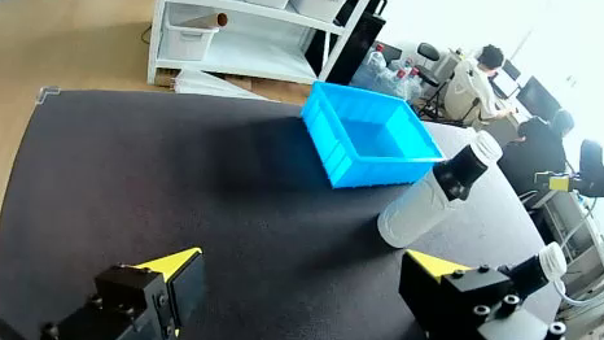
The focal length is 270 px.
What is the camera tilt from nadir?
approximately 46°

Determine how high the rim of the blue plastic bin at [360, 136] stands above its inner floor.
approximately 65 millimeters

